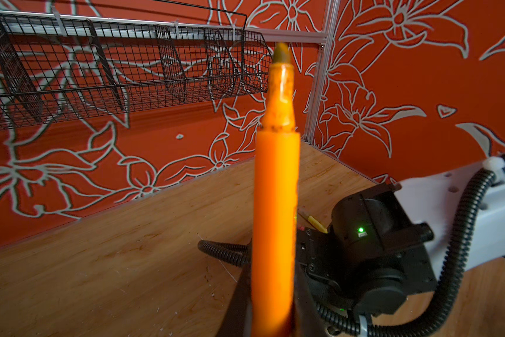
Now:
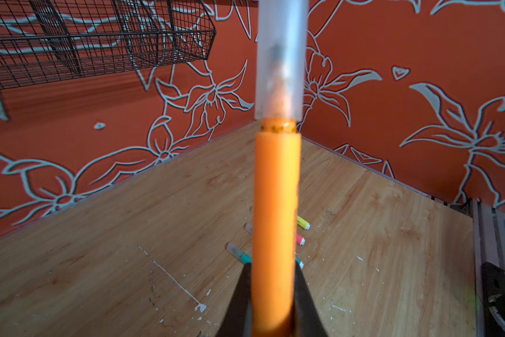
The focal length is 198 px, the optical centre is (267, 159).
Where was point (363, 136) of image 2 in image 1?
[404, 169]
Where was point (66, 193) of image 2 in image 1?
[149, 184]
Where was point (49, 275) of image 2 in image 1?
[138, 242]
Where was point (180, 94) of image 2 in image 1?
[238, 116]
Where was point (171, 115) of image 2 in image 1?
[229, 132]
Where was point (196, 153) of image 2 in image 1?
[244, 166]
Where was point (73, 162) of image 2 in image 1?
[158, 162]
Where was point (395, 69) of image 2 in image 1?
[440, 107]
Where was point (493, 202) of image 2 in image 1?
out of view
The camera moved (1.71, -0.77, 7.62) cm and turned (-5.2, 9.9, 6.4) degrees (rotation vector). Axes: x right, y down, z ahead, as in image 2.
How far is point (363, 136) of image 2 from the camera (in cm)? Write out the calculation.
Same point in image 1: (404, 169)
Lens distortion: small
With the camera's turn undone = (404, 169) rotated by (5.2, -9.9, -6.4) degrees = (358, 139)
Parallax in x = 358 - 363 = -5 px, too small to triangulate
Depth by eye ≈ 67.4 cm
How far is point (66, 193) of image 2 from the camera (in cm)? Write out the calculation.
Same point in image 1: (149, 184)
Lens distortion: small
With the camera's turn undone = (149, 184) rotated by (5.2, -9.9, -6.4) degrees = (102, 185)
Parallax in x = 102 - 66 = 36 px
Pixels from centre = 102 - 267 = -165 px
Depth = (focal length · move right - pixels from centre · move ahead) / parallax = (198 · 1.71 - (-165) · 7.62) / 36 = (338.58 - (-1257.3)) / 36 = 1595.88 / 36 = 44.3 cm
